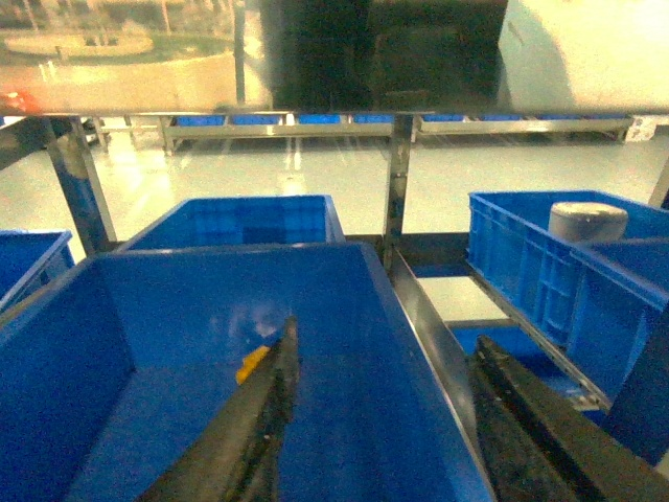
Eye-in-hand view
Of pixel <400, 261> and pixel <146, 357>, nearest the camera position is pixel <146, 357>.
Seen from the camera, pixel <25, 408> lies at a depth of 37cm.
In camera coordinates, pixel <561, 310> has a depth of 63cm.
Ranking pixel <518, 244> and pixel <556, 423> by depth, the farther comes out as pixel <518, 244>.
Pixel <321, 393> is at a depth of 53cm.
